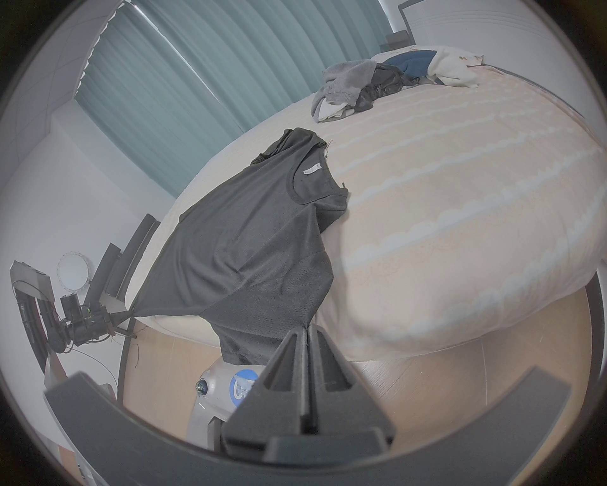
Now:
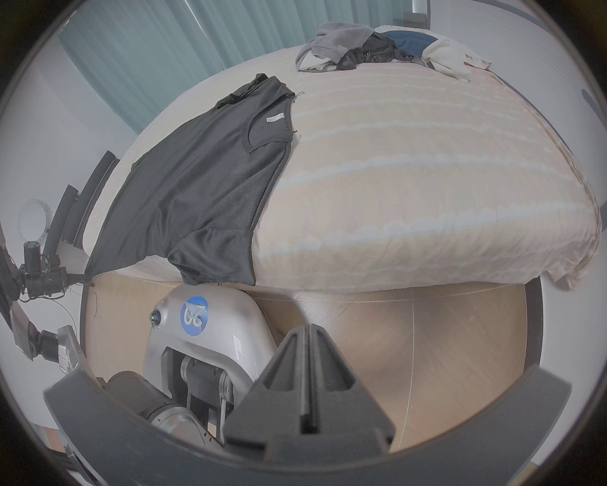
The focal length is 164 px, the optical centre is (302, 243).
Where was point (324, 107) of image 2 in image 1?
[362, 157]
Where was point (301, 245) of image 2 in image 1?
[380, 338]
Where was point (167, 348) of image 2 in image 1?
[214, 418]
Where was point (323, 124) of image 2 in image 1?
[370, 179]
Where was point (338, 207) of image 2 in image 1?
[421, 288]
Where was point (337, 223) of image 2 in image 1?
[423, 308]
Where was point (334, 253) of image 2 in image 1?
[419, 341]
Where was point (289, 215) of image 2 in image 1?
[362, 306]
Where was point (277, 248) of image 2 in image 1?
[351, 343]
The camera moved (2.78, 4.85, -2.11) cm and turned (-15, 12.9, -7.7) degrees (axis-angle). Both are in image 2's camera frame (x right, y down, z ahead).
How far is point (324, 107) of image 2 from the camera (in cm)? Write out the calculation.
Same point in image 1: (362, 157)
Lens distortion: too large to triangulate
Depth by eye ≈ 22.7 cm
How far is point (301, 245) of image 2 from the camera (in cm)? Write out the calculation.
Same point in image 1: (380, 338)
Lens distortion: too large to triangulate
Depth by eye ≈ 16.7 cm
